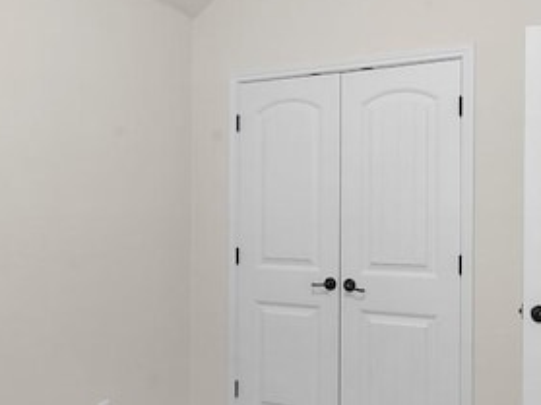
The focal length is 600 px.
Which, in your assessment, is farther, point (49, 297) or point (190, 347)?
point (190, 347)

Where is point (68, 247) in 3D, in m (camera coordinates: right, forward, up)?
(-0.93, 2.79, -0.21)

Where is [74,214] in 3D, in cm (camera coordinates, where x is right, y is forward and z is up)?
(-91, 282, -6)

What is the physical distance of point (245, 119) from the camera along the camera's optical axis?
3.48m

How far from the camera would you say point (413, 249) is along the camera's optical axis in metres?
2.99

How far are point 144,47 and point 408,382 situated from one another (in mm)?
2241

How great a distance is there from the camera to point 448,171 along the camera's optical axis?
289cm

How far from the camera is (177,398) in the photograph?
3.49 metres

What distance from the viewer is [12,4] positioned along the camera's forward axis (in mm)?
2546

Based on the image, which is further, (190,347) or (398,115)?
(190,347)

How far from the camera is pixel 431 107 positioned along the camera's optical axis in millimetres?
2950

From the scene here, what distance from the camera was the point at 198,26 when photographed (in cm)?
362

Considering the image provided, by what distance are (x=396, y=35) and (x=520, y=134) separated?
2.66 ft

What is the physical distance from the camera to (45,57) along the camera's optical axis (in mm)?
2688

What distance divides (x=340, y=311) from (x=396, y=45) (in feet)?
4.65

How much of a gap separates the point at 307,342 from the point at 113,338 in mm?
1028

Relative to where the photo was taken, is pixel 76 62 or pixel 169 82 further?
pixel 169 82

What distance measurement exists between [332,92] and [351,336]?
4.30 ft

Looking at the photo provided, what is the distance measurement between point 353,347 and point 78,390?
1.38 meters

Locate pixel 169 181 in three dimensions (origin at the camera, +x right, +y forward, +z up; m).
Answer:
(-0.57, 3.43, 0.12)

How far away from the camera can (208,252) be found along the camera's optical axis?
3.57m
